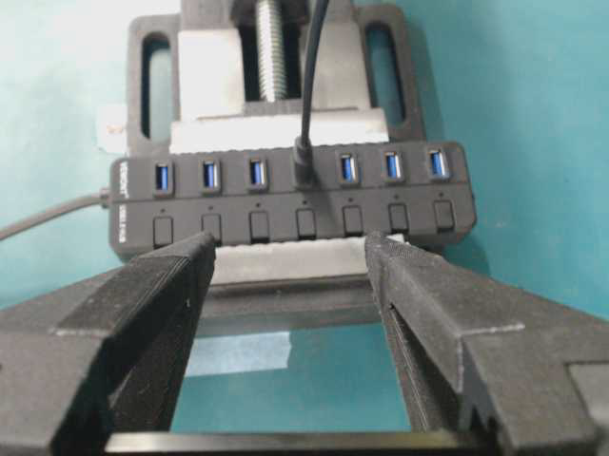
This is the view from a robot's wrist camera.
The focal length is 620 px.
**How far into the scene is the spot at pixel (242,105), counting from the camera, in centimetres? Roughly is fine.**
About 32 centimetres from the camera.

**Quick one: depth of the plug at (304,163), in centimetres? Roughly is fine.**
Somewhere near 26 centimetres.

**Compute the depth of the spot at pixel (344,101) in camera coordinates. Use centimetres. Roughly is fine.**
The spot at pixel (344,101) sits about 32 centimetres away.

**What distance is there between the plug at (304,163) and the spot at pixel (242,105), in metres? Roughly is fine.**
They're about 0.07 metres apart.

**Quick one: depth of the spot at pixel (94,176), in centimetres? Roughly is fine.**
It's about 34 centimetres away.

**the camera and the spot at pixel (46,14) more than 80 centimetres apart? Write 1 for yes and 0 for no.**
0

